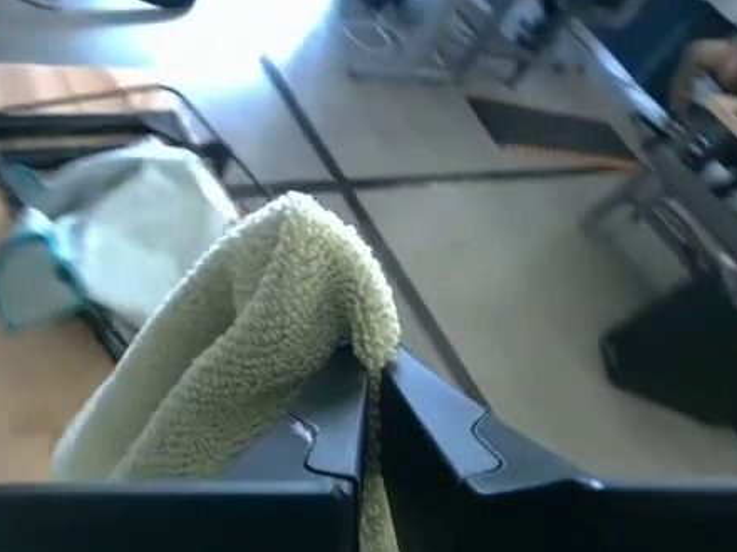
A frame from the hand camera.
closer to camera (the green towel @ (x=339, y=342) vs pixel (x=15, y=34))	The green towel @ (x=339, y=342)
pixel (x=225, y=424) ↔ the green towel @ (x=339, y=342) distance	0.03 metres
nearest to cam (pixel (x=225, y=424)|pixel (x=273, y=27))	Pixel (x=225, y=424)
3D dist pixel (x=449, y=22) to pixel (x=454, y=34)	0.44 metres
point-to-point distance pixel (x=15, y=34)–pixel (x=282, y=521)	2.49 metres
